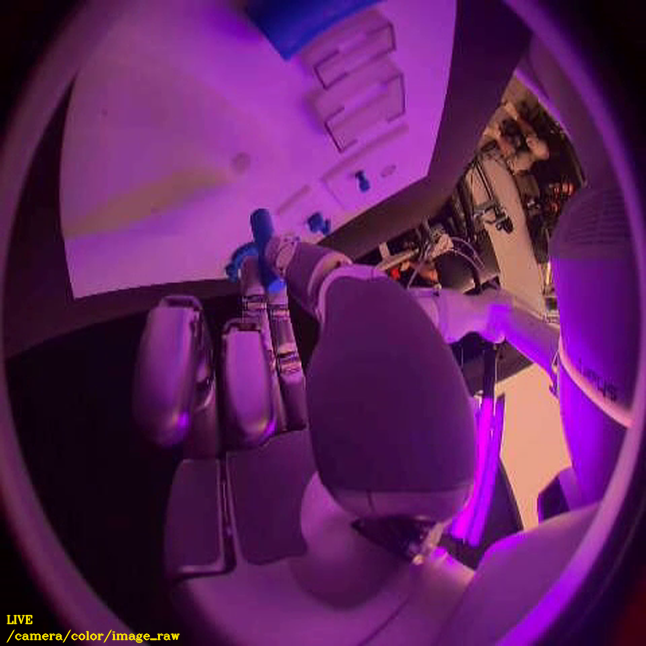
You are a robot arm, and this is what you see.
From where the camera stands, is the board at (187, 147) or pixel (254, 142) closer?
I'd say the board at (187, 147).

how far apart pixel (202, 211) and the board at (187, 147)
Best guess: 2.6 inches.

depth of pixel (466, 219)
The depth is 19.1 inches.

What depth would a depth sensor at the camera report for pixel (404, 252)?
About 58.9 inches.

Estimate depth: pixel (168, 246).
Looks like 5.9 inches.

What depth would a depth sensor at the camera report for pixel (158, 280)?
It's 7.3 inches away.

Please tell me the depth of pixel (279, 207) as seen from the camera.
The camera is 8.1 inches from pixel (279, 207).

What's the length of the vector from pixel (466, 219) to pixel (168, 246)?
Close to 31.7 inches.

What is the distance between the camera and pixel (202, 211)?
Estimated at 5.6 inches.

